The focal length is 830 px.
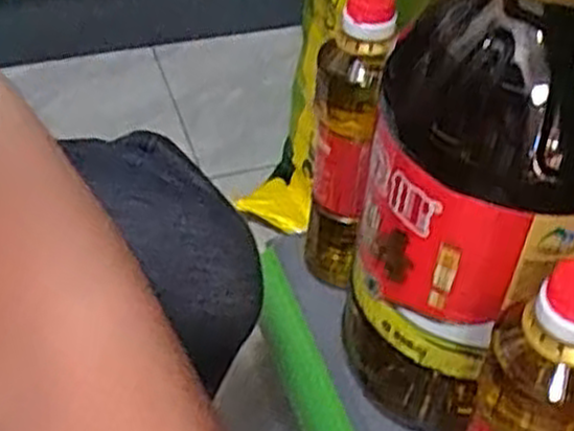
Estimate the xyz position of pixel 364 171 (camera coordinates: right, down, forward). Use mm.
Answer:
(51, -29, 549)

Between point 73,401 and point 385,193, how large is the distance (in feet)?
0.743

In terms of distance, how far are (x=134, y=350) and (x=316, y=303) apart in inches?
14.07

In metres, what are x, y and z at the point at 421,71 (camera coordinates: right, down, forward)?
(0.080, -0.086, 0.491)

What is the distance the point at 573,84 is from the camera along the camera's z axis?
393 millimetres

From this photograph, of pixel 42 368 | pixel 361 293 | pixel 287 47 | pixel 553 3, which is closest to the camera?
pixel 42 368

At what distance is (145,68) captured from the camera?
1.053 metres

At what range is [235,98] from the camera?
102.4cm

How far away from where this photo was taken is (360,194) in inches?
22.11

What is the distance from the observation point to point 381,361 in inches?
21.86

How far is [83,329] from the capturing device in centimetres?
27.4

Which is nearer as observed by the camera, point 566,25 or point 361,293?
point 566,25

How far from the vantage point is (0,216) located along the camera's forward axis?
0.880 feet

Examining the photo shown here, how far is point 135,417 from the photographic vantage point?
278 mm

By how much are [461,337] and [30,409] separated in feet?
0.858

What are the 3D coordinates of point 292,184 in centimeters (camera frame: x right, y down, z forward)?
(0.6, -3.3, 90.0)

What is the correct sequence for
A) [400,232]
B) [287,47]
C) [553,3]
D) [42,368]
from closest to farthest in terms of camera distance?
[42,368] < [553,3] < [400,232] < [287,47]

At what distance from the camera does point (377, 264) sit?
48.2 centimetres

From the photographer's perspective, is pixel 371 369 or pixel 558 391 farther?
pixel 371 369

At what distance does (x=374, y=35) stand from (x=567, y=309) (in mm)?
219

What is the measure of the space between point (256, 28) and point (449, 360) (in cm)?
63.8

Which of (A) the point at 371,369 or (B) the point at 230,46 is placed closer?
(A) the point at 371,369

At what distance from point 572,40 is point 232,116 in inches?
26.89
